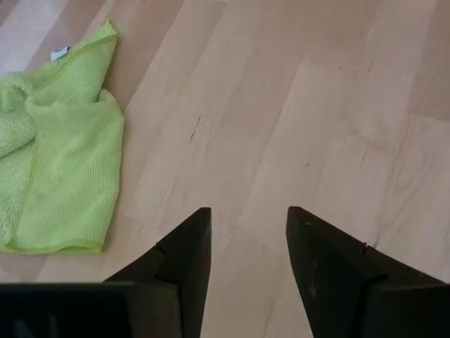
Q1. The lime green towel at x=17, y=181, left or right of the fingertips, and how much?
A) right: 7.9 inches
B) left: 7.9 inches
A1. B)

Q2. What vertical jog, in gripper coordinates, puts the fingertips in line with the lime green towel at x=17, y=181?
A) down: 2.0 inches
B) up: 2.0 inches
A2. A)

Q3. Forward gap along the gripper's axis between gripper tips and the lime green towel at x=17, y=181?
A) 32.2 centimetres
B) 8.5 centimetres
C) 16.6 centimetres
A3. C)

